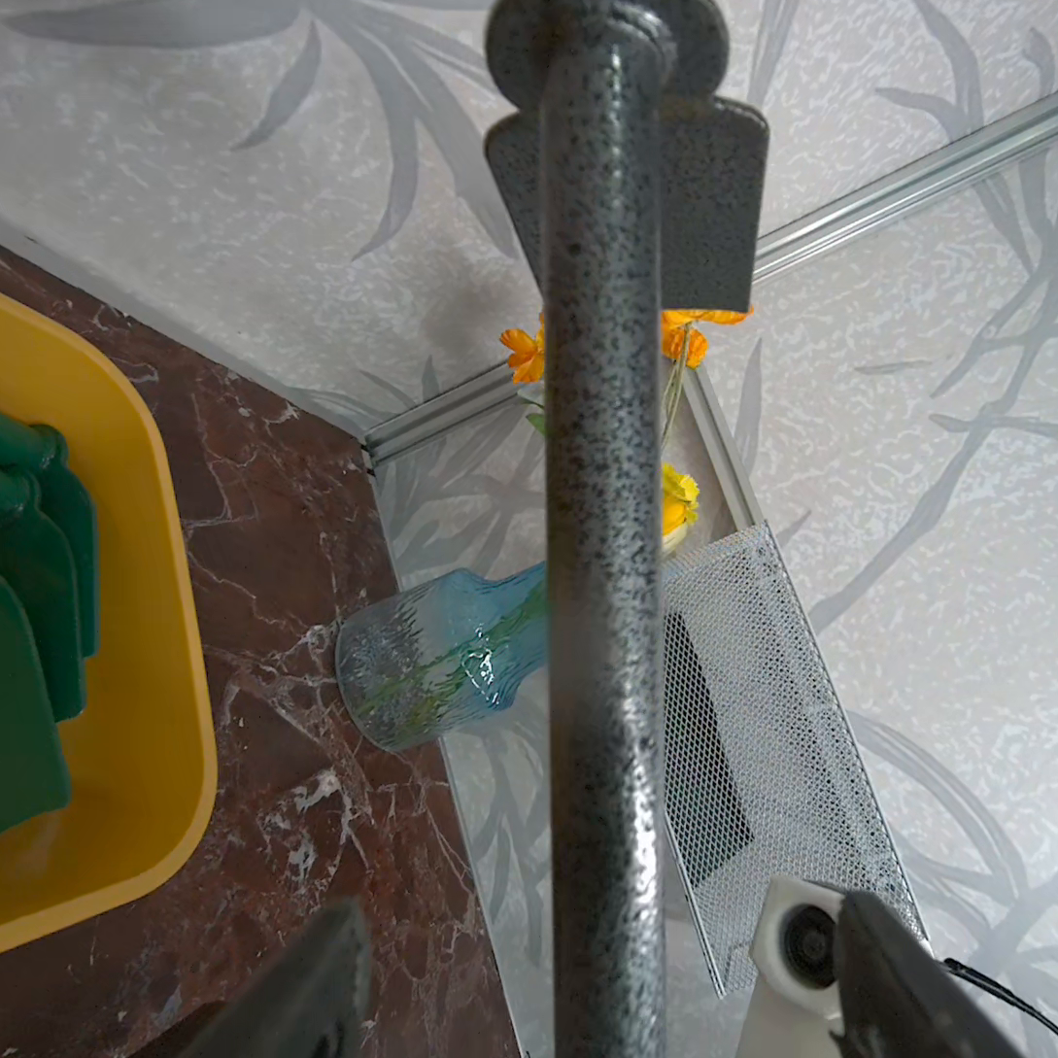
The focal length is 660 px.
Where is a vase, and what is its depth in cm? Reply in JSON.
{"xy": [434, 655], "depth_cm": 53.3}
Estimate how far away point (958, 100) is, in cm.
64.2
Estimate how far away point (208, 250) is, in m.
0.490
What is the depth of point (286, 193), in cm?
47.2
